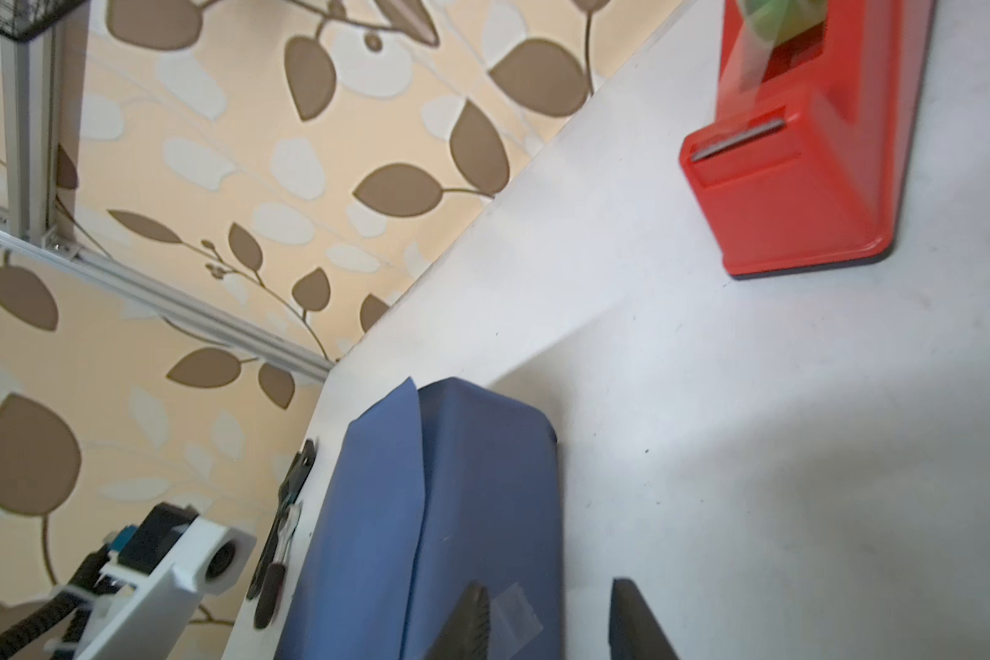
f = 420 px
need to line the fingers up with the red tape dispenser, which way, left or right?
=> Right
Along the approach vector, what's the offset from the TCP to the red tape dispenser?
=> 81 mm
